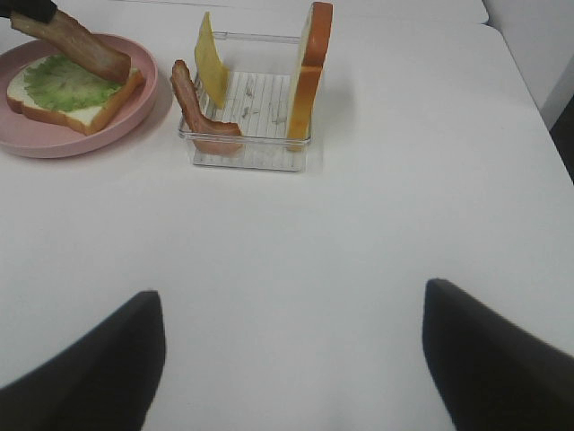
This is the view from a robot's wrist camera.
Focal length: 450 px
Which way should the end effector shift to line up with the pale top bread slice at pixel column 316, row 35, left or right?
Going by the photo, right.
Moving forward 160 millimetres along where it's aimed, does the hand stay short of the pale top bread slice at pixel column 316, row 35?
Yes
